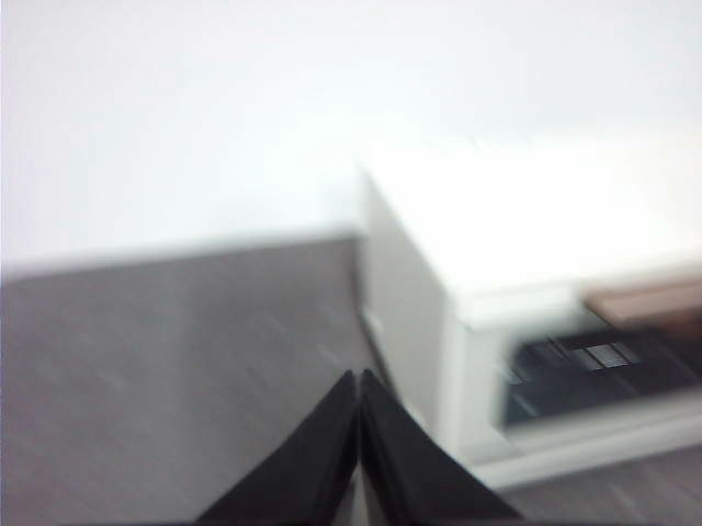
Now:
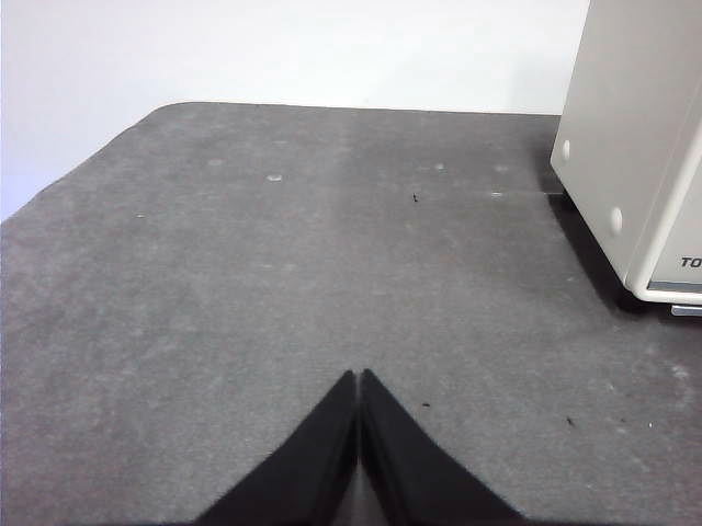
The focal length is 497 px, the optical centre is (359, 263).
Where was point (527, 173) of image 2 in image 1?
[350, 314]
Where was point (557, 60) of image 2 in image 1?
[361, 189]
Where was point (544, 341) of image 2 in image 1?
out of view
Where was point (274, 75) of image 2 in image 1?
[98, 242]
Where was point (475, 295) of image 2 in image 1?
hidden
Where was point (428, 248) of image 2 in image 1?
[270, 439]
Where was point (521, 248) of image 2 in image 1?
hidden
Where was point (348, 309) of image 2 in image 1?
out of view
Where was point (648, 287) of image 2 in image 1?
hidden
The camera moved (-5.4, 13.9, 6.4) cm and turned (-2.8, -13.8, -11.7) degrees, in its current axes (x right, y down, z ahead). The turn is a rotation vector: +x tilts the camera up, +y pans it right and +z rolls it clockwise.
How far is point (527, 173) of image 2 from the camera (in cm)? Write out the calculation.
Same point in image 1: (350, 314)
Lens distortion: small
Without the rotation = (350, 314) rotated by (2.8, 13.8, 11.7) degrees = (463, 300)
Shift in y = 300 − 173 = 127 px
Pixels from centre = 300 − 263 = 37 px
Depth = (focal length × move down − pixels from centre × move ahead) / shift = (497 × 13.9 − 37 × 6.4) / 127 = (6908.3 − 236.8) / 127 = 6671.5 / 127 = 52.5 cm
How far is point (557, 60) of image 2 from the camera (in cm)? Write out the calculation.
Same point in image 1: (361, 189)
Lens distortion: small
Without the rotation = (361, 189) rotated by (2.8, 13.8, 11.7) degrees = (501, 176)
Shift in y = 176 − 60 = 116 px
Pixels from centre = 176 − 263 = -87 px
Depth = (focal length × move down − pixels from centre × move ahead) / shift = (497 × 13.9 − (-87) × 6.4) / 116 = (6908.3 − (-556.8)) / 116 = 7465.1 / 116 = 64.4 cm
